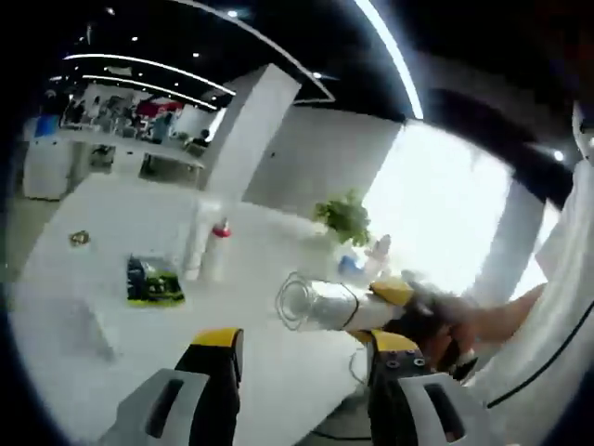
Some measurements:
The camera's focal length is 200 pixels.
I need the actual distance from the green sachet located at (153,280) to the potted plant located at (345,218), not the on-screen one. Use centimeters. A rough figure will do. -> approximately 100 centimeters
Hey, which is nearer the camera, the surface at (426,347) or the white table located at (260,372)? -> the surface at (426,347)
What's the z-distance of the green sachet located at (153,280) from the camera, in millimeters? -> approximately 302 millimeters
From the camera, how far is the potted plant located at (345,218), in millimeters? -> approximately 1118 millimeters
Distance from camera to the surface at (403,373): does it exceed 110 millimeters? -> no
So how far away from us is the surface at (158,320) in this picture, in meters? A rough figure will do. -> approximately 0.24 meters
